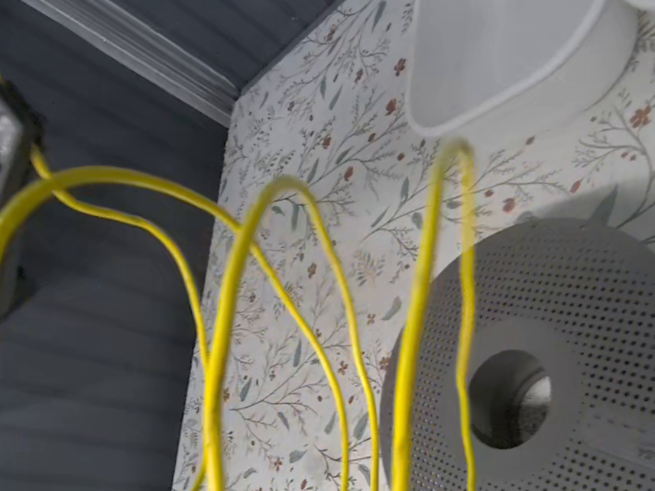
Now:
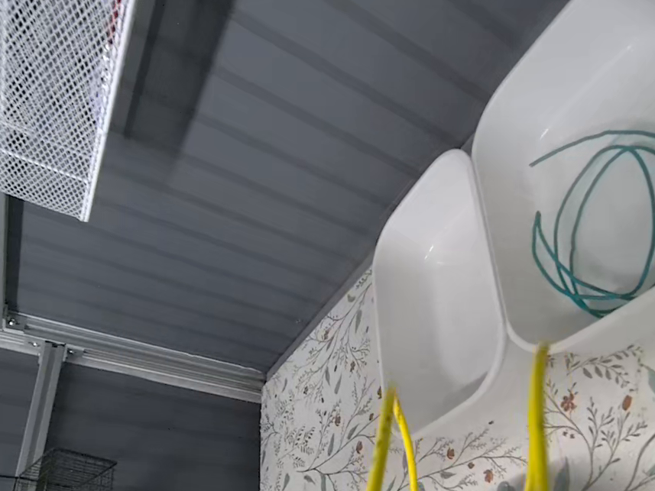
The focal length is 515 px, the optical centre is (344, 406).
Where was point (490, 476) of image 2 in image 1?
[511, 205]
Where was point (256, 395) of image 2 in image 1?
[224, 114]
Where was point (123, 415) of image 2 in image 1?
[56, 79]
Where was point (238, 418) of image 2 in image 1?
[197, 135]
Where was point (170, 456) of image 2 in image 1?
[112, 152]
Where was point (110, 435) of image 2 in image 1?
[38, 100]
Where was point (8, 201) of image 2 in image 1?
out of view
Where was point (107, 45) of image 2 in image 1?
out of view
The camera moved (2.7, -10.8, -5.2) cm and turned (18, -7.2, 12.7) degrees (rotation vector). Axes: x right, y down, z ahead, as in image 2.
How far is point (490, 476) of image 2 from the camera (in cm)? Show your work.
Same point in image 1: (511, 205)
Lens distortion: small, but non-square pixels can throw off triangulation
Depth by eye ≈ 46.4 cm
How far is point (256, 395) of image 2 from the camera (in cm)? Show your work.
Same point in image 1: (224, 114)
Lens distortion: small, but non-square pixels can throw off triangulation
Depth by eye ≈ 105.2 cm
